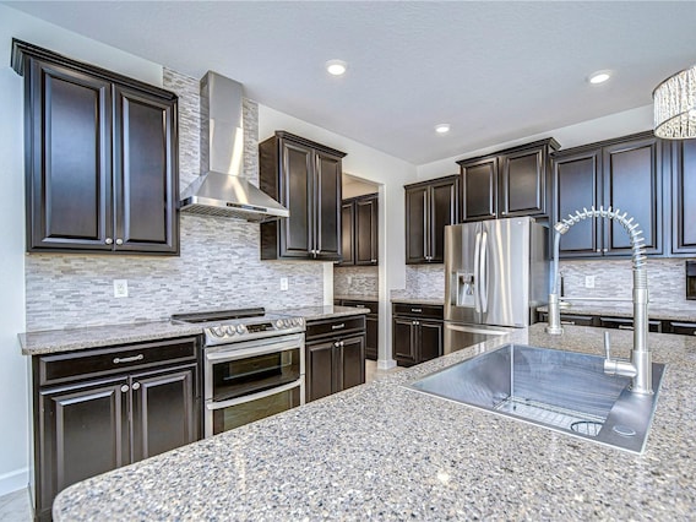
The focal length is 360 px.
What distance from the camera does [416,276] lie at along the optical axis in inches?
205

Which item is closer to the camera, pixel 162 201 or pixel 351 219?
pixel 162 201

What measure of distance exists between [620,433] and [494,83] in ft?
9.55

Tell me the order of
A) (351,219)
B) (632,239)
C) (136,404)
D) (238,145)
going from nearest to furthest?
(632,239) → (136,404) → (238,145) → (351,219)

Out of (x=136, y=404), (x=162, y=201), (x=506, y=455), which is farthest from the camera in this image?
(x=162, y=201)

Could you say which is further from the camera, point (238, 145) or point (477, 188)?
point (477, 188)

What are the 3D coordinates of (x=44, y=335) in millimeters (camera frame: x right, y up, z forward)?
(-1701, -417, 2096)

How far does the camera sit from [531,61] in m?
2.57

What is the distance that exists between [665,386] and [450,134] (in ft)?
11.6

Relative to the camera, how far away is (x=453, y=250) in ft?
12.6

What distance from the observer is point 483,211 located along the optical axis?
13.1ft

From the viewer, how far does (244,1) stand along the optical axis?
2067 millimetres

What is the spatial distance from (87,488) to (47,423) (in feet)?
5.23

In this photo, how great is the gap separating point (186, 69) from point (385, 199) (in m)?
2.69

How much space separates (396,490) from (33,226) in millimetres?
2342

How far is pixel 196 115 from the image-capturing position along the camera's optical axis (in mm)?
2953

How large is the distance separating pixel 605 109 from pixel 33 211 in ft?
15.1

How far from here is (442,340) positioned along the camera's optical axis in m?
4.13

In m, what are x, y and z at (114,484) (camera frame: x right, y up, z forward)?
(-0.39, -0.38, 0.62)

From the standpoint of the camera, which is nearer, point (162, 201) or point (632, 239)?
point (632, 239)

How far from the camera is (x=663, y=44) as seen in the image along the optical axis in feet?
7.64

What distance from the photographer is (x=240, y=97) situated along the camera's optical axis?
2.97m

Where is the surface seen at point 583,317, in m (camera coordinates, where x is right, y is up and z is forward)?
(2.14, -0.52, 3.13)
